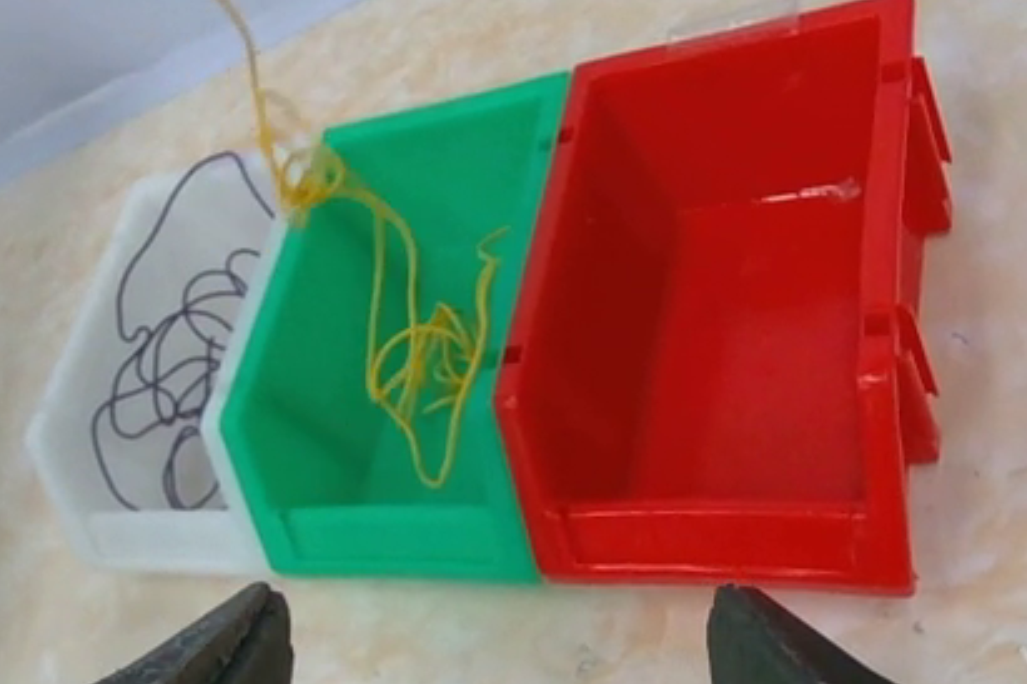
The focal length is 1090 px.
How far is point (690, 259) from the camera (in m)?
0.43
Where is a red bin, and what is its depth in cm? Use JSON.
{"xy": [712, 387], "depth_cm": 39.6}
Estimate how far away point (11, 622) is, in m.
0.55
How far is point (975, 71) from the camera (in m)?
0.40
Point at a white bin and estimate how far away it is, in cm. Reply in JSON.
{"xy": [151, 509], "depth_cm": 45.6}
